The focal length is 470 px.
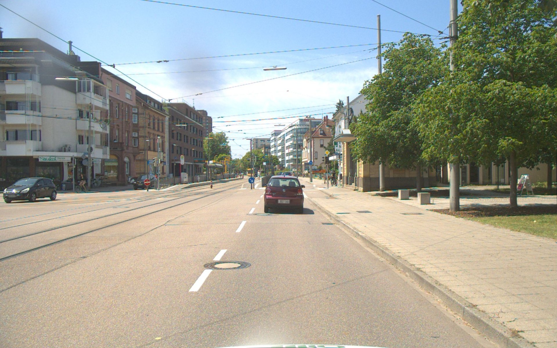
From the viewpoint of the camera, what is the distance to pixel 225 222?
1528 centimetres

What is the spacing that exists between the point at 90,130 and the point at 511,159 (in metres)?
42.3

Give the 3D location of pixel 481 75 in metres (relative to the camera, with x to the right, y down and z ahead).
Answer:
(6.98, -3.19, 16.45)

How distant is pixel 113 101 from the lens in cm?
6374

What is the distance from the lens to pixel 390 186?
35295mm

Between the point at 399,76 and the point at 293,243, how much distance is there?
68.7 ft

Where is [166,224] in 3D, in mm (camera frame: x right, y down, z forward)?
(-3713, 1615, 14996)

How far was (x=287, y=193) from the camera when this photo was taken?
18.2m

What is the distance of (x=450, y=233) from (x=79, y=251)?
8.29 m

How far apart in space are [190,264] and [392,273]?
11.1ft

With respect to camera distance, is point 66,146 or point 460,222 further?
point 66,146

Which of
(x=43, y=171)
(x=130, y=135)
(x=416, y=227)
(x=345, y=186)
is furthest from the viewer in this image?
(x=130, y=135)

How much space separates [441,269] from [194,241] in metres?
5.92

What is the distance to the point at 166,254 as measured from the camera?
9197mm

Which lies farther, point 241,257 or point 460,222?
point 460,222

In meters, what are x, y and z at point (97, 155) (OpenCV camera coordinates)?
(-21.20, -1.68, 53.67)

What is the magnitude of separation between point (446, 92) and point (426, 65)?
34.6ft

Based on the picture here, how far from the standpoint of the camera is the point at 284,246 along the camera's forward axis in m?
10.1

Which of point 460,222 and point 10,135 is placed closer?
point 460,222

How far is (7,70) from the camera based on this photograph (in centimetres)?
4694

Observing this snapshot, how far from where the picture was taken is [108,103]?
187ft

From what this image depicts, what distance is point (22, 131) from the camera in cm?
4708

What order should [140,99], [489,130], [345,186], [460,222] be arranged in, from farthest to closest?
[140,99] → [345,186] → [489,130] → [460,222]
